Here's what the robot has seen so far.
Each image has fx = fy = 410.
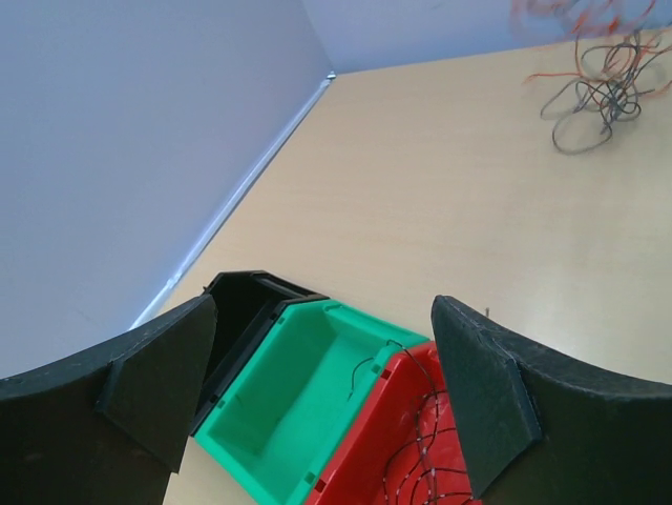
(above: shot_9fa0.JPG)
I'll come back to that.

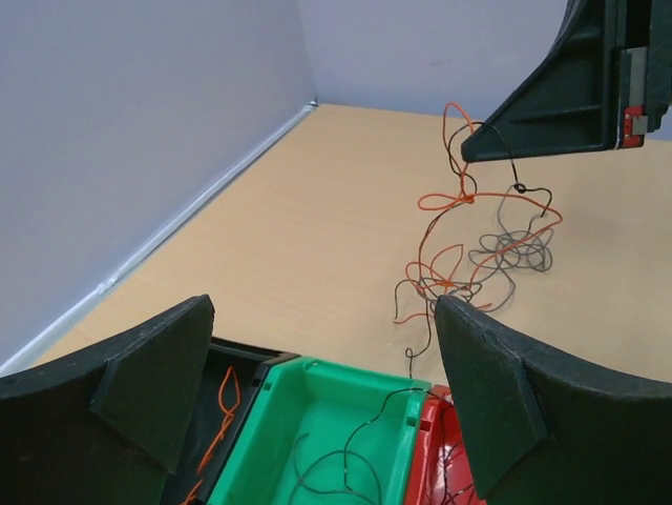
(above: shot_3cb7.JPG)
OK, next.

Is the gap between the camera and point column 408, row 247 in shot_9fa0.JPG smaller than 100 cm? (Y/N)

Y

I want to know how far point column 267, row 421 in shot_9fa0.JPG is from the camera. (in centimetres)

Measured from the camera, point column 267, row 421 in shot_9fa0.JPG is 39 cm away.

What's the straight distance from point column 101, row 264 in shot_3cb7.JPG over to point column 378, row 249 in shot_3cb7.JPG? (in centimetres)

In the real scene, point column 101, row 264 in shot_3cb7.JPG and point column 378, row 249 in shot_3cb7.JPG are separated by 37 cm, point to point.

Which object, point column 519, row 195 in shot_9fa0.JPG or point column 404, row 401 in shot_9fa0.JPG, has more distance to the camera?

Between point column 404, row 401 in shot_9fa0.JPG and point column 519, row 195 in shot_9fa0.JPG, the one that lies farther from the camera is point column 519, row 195 in shot_9fa0.JPG.

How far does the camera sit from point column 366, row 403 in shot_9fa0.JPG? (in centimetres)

The distance between the camera and point column 366, row 403 in shot_9fa0.JPG comes out to 30 cm.

